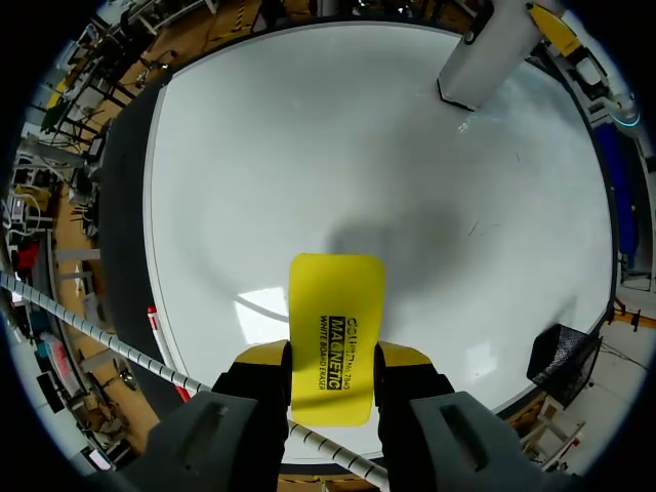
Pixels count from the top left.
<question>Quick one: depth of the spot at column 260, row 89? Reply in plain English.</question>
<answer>About 176 mm.</answer>
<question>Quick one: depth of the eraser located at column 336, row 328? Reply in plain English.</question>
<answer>About 102 mm.</answer>
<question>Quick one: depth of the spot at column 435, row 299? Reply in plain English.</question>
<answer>About 176 mm.</answer>
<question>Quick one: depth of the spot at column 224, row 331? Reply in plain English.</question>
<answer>About 180 mm.</answer>
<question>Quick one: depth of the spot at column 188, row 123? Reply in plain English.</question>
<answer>About 178 mm.</answer>
